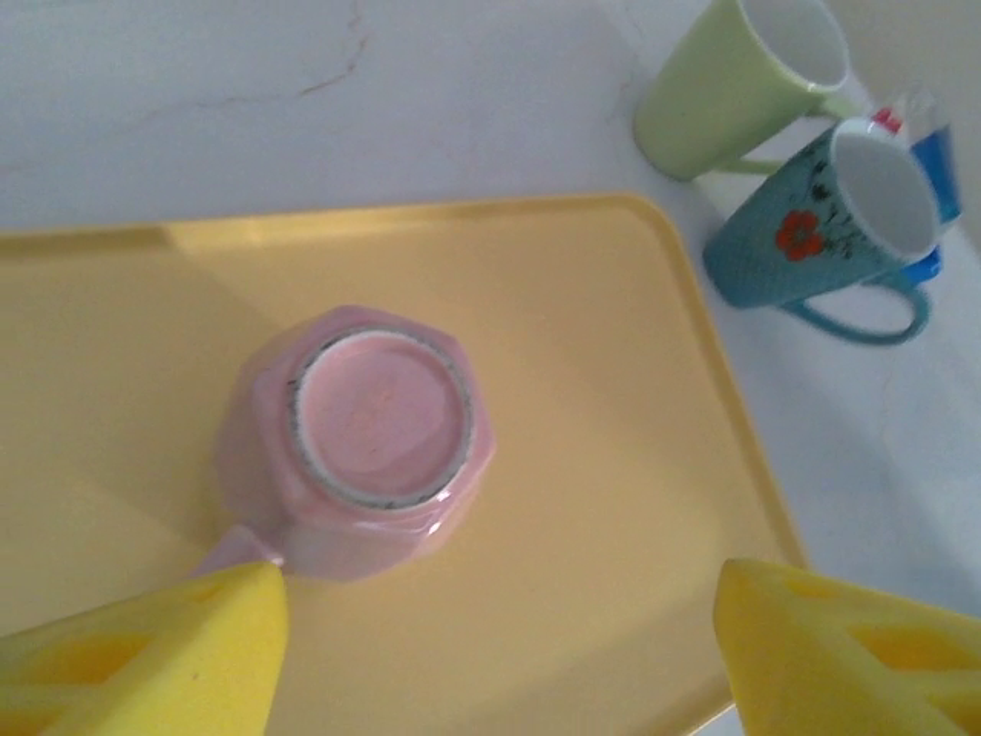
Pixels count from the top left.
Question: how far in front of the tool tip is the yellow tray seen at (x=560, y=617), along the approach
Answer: 12.6 cm

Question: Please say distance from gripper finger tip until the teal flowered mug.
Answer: 28.5 cm

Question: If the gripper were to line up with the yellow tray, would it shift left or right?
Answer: right

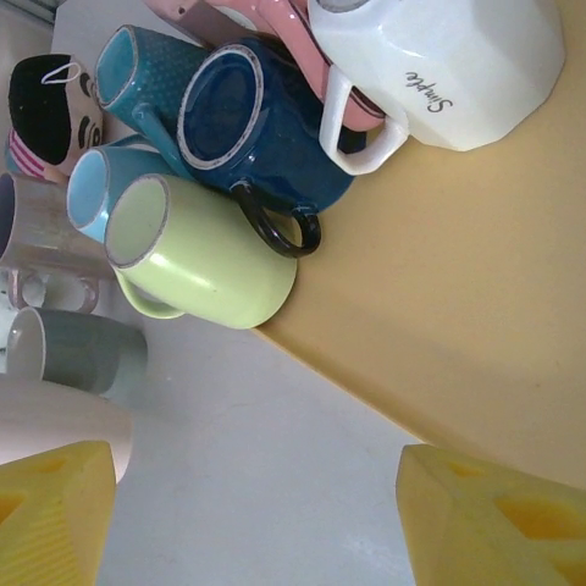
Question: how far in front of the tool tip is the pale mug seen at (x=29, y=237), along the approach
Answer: 31.1 cm

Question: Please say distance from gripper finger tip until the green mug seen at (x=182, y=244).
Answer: 17.9 cm

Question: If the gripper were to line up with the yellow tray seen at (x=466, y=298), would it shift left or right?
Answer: right

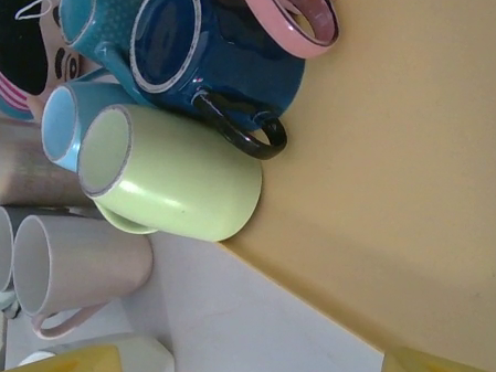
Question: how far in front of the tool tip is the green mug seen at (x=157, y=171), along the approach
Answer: 16.7 cm

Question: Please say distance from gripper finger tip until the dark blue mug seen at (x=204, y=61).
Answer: 19.2 cm

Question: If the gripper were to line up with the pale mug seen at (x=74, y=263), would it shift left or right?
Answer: left

